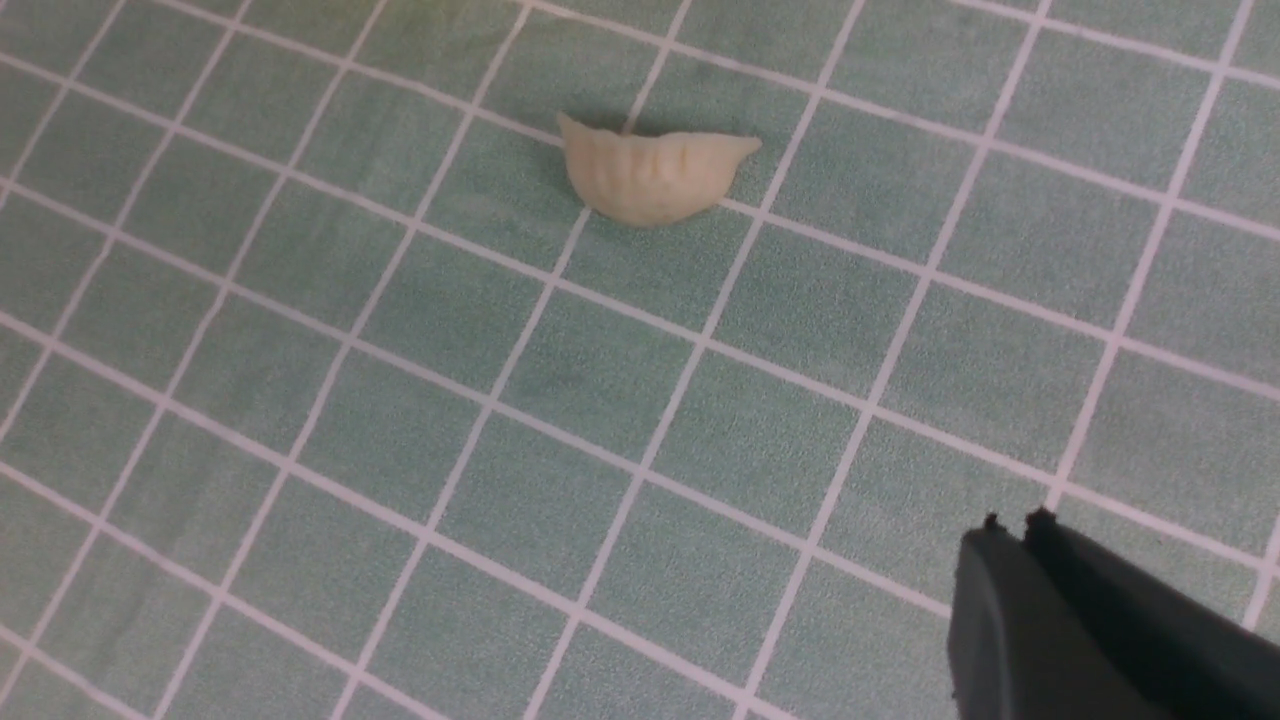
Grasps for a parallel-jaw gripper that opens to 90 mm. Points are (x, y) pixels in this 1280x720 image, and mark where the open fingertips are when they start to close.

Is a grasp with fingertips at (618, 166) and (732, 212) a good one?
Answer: No

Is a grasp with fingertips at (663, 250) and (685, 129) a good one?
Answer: Yes

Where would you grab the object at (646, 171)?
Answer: [[639, 263], [664, 126]]

